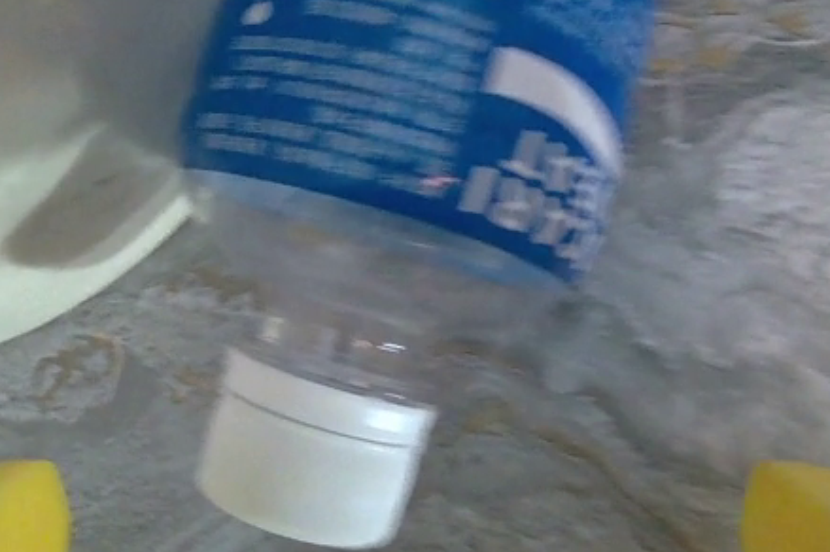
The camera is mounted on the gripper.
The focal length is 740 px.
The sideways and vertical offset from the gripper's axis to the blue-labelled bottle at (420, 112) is 2 millimeters to the right and 47 millimeters up.
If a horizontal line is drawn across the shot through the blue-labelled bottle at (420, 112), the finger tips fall below it.
